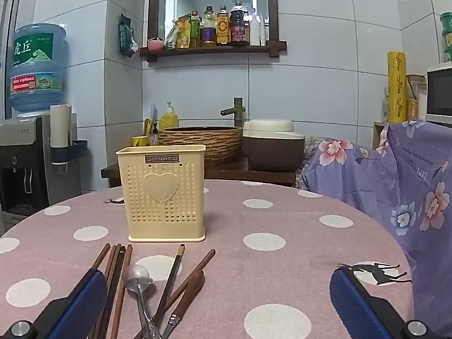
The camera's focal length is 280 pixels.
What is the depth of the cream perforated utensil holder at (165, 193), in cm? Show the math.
True size ≈ 13.2 cm
Opposite edges: (123, 193), (203, 193)
Size in pixels = 203 - 123 = 80 px
Depth = focal length × true size / size in pixels = 280 × 13.2 / 80 = 46.2 cm
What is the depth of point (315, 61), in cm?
128.8
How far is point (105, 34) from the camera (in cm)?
102.5
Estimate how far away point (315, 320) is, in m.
0.267
